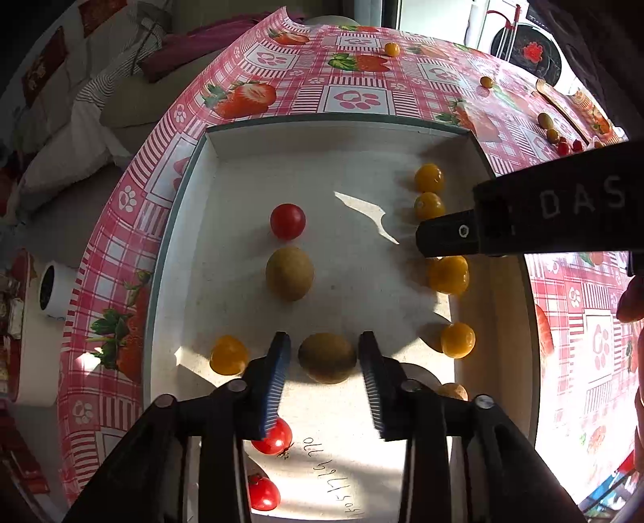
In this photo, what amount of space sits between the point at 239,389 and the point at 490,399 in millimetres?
88

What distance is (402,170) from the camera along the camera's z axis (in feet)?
0.55

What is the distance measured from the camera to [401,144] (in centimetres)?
16.8

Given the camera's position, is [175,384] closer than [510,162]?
Yes

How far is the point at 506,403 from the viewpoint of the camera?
0.10 metres

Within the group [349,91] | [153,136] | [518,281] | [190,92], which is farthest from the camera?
[349,91]

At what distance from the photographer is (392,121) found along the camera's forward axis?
150 mm

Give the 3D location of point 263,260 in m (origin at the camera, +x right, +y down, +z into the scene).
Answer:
(-0.037, -0.009, 0.148)

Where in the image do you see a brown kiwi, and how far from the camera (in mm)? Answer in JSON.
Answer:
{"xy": [327, 357], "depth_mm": 105}

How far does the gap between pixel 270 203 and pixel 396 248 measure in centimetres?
8.8

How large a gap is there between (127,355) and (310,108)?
265mm

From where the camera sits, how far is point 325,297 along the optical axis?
139mm

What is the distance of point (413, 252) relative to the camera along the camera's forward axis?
0.15 meters

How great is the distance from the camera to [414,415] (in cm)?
6.3

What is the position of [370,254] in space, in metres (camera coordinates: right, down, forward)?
(0.028, -0.012, 0.146)

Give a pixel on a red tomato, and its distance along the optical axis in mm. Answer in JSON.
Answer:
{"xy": [287, 221], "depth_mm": 137}

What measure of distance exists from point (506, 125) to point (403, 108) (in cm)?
14.1

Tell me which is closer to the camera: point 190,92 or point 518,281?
point 518,281

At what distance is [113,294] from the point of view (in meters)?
0.12

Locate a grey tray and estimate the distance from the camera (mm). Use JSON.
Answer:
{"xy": [177, 209], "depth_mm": 131}
